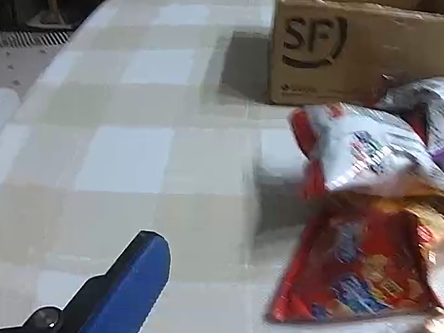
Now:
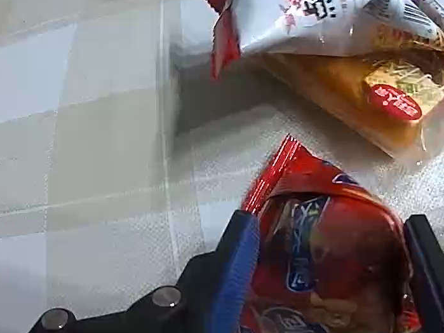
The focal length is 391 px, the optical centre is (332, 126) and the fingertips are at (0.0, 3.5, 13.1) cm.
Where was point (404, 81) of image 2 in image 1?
[424, 217]
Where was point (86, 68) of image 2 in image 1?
[183, 168]
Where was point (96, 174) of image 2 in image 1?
[194, 249]
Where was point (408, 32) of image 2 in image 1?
[431, 186]
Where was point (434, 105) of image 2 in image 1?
[442, 236]
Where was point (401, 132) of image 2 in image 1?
[418, 250]
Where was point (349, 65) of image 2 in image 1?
[389, 202]
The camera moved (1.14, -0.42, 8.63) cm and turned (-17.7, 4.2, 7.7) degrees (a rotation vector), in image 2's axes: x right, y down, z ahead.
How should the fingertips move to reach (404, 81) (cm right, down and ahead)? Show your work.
Same point in image 1: (424, 217)
Lens distortion: too large to triangulate
Depth by eye ≈ 18.2 cm
Right of the camera = (x - centre x) · depth / focal length = (404 - 332) · 18.2 / 391 = 3.4 cm
Down from the camera = (y - centre y) · depth / focal length = (81 - 126) · 18.2 / 391 = -2.1 cm
Offset = (right, down, depth) - fingertips = (3.4, -2.1, 18.2) - (0.0, 3.5, 13.1) = (3.4, -5.6, 5.1) cm
If I closed now, would that point be between the fingertips? no
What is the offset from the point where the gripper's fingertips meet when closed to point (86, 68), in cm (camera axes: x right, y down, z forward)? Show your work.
Same point in image 1: (183, 168)
Lens distortion: too large to triangulate
Depth by eye ≈ 21.0 cm
Right of the camera ≈ -15.5 cm
Down from the camera ≈ -3.6 cm
Offset = (right, down, depth) - fingertips = (-15.5, -3.6, 21.0) - (0.0, 3.5, 13.1) = (-15.5, -7.1, 7.9) cm
If I closed now, would that point be between the fingertips? no
